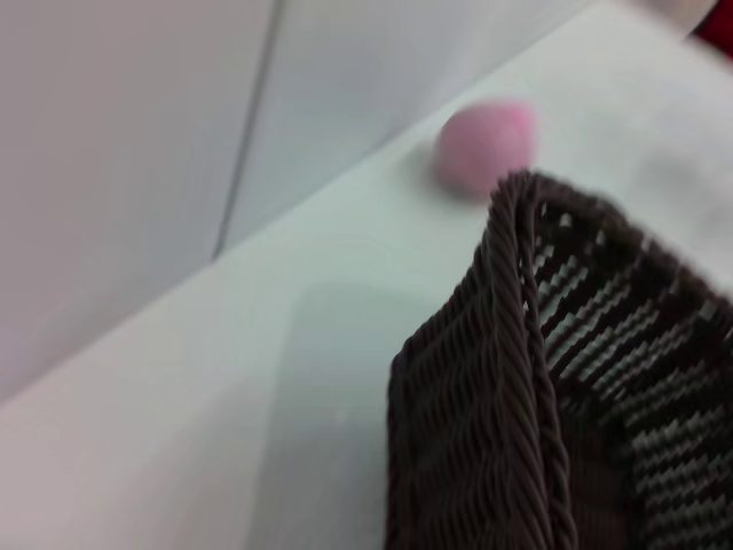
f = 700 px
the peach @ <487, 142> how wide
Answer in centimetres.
Width-wise, the peach @ <487, 142> comes in at 6.6 centimetres.

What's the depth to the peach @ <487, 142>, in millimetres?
The camera is separated from the peach @ <487, 142> by 447 millimetres.

